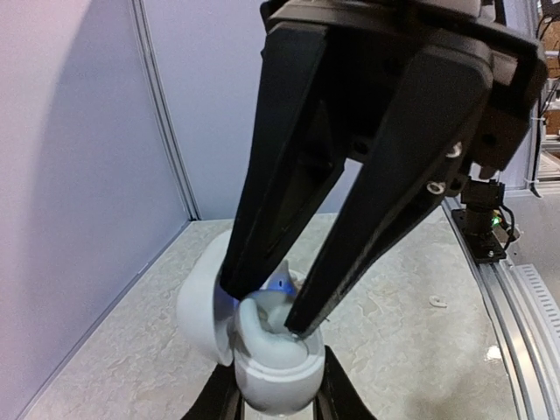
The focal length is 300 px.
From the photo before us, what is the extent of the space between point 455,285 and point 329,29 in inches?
19.32

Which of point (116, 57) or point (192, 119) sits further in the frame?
point (192, 119)

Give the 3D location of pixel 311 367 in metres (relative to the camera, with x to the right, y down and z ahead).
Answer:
(0.008, 0.039, 0.065)

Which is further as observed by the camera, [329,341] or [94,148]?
[94,148]

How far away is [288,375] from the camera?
6.2cm

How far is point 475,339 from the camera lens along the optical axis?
1.062ft

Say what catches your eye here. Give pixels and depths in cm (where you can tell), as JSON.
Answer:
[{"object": "small white earbud", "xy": [282, 282]}, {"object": "white charging case", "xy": [272, 377], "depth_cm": 6.2}]

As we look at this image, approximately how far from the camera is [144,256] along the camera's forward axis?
0.726m

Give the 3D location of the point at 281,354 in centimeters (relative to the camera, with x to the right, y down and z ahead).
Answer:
(0.1, 3.6, 6.6)

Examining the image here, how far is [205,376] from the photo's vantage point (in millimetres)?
376

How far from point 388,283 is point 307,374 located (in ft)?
1.520

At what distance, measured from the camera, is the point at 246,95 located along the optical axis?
29.24 inches

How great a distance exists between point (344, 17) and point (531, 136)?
0.828 meters

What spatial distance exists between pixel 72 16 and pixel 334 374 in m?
0.795

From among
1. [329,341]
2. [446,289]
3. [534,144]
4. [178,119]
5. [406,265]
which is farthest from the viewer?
[178,119]

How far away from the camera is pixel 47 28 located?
0.419 metres

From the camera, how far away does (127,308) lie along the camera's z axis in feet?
1.789

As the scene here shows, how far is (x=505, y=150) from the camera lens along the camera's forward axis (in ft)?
0.265
